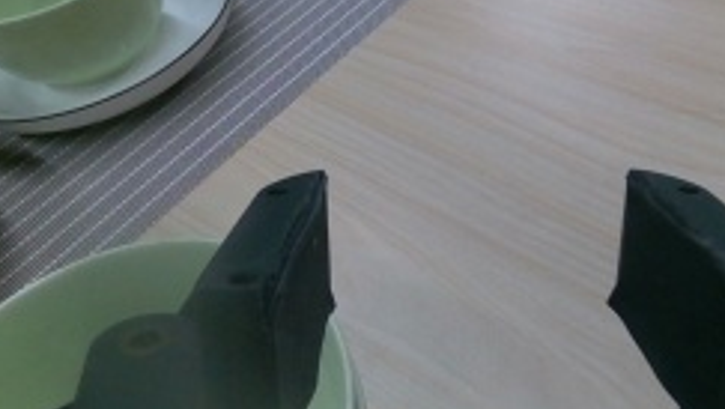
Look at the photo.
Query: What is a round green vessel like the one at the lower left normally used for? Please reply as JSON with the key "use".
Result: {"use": "holding food"}
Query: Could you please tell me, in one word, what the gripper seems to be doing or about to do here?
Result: Grasping
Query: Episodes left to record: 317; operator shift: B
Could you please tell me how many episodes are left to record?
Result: 317 episodes
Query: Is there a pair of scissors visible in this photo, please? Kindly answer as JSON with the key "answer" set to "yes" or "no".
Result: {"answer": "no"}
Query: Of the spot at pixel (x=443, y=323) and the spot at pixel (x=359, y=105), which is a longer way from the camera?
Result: The spot at pixel (x=359, y=105).
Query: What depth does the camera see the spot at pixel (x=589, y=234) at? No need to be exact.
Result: About 270 mm.
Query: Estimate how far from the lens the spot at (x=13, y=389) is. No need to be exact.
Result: About 200 mm.
